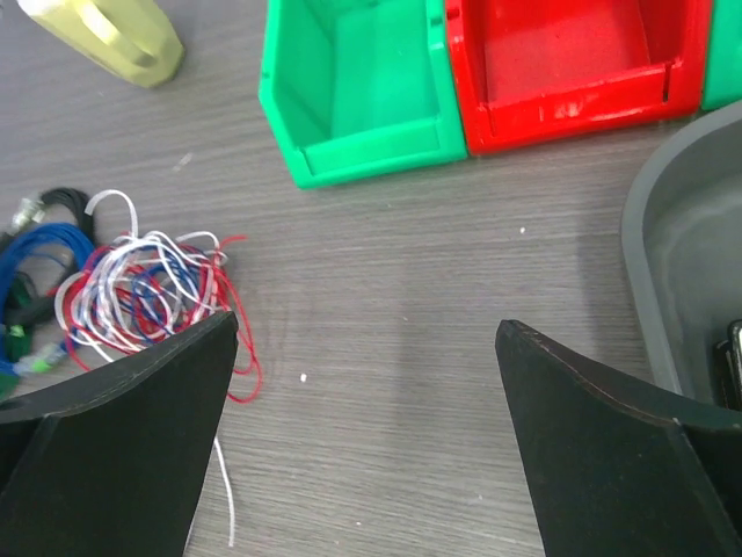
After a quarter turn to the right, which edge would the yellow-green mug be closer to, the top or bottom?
top
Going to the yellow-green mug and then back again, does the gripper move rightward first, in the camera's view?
no
